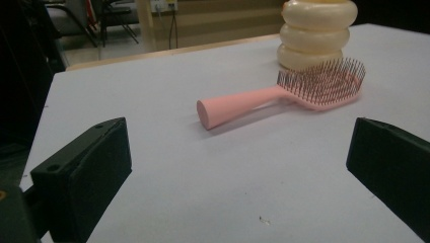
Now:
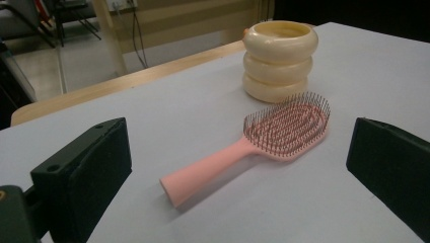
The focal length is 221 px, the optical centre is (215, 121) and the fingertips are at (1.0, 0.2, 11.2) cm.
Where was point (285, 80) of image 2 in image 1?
[320, 49]
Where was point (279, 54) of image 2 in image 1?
[318, 19]
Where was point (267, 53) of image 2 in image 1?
[305, 18]
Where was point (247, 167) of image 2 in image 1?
[279, 112]
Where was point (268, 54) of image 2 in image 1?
[306, 19]
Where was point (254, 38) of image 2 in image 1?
[293, 8]
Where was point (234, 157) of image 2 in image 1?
[267, 96]
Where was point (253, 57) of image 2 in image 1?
[290, 26]
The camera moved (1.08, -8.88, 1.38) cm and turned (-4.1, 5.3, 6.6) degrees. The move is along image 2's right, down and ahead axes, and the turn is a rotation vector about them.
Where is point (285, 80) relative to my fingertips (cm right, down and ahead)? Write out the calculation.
Same point in image 1: (320, 49)
Lens distortion: small
With the camera's turn undone = (320, 49) rotated by (4.1, -5.3, -6.6) degrees = (289, 24)
Disparity in y = 24 - 80 = -56 px
Pixels from centre = 24 - 121 = -97 px
Depth = (focal length * move down - pixels from centre * move ahead) / disparity = (221 * (-8.88) - (-97) * 1.38) / (-56) = (-1962.48 - (-133.86)) / (-56) = -1828.62 / (-56) = 32.7 cm
Right of the camera = (x - centre x) * depth / focal length = (285 - 215) * 32.7 / 221 = 10.4 cm
Down from the camera = (y - centre y) * depth / focal length = (80 - 121) * 32.7 / 221 = -6.1 cm
From the fingertips = (right, down, depth) - fingertips = (10.4, -6.1, 32.7) - (1.0, 0.2, 11.2) = (9.4, -6.3, 21.5) cm
Between the fingers? no
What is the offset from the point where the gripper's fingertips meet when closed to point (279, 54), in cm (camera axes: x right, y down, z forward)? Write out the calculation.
Same point in image 1: (318, 19)
Lens distortion: small
With the camera's turn undone = (318, 19) rotated by (4.1, -5.3, -6.6) degrees = (284, -7)
Disparity in y = -7 - 54 = -61 px
Pixels from centre = -7 - 121 = -128 px
Depth = (focal length * move down - pixels from centre * move ahead) / disparity = (221 * (-8.88) - (-128) * 1.38) / (-61) = (-1962.48 - (-176.64)) / (-61) = -1785.84 / (-61) = 29.3 cm
Right of the camera: about 8.5 cm
Down from the camera: about -9.0 cm
From the fingertips = (right, down, depth) - fingertips = (8.5, -9.0, 29.3) - (1.0, 0.2, 11.2) = (7.5, -9.2, 18.1) cm
Between the fingers? no
